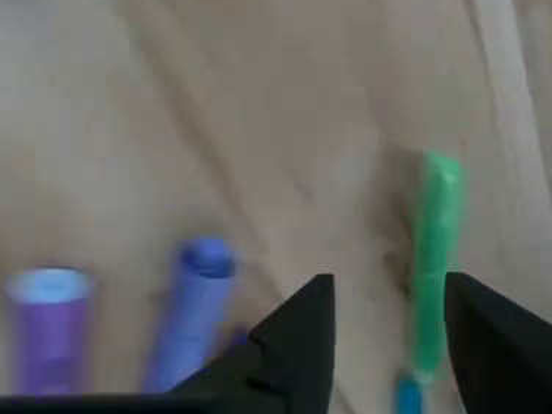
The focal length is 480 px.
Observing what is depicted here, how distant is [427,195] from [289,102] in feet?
0.161

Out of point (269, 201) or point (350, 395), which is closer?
point (269, 201)

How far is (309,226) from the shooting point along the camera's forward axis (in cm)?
14.6

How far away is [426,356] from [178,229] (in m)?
0.096

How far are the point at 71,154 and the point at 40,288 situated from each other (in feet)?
0.142

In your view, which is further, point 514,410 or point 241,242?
point 241,242

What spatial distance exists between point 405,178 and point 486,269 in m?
0.045

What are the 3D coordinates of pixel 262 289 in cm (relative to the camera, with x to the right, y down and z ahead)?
(-0.4, 2.7, 15.6)

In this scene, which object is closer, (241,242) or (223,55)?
(223,55)

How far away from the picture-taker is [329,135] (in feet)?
0.436

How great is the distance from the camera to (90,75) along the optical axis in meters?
0.129

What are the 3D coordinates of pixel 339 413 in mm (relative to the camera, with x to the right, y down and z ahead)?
(25, 80, 181)

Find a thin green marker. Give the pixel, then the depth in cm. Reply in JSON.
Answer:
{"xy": [432, 262], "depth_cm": 14.5}

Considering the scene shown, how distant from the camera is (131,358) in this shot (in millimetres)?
171

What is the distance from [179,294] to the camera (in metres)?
0.147

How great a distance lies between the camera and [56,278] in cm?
15.3

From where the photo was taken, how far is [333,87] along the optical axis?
0.127 m

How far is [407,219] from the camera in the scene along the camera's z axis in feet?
0.469
